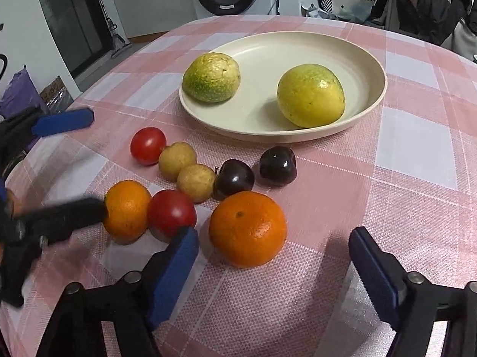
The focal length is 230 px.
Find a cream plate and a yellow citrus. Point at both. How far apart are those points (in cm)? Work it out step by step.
Cream plate: at (338, 49), depth: about 23.9 cm
Yellow citrus: at (310, 95), depth: about 14.8 cm
Gap in the image plane: about 10.6 cm
Depth gap = 23.9 - 14.8 = 9.1 cm
Distance = sqrt(gap in the image plane^2 + depth gap^2) = sqrt(10.6^2 + 9.1^2) = 14.0 cm
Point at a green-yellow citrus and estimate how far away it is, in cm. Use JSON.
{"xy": [211, 77], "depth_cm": 18.1}
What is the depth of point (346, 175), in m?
0.15
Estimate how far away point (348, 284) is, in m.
0.11
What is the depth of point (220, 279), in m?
0.12
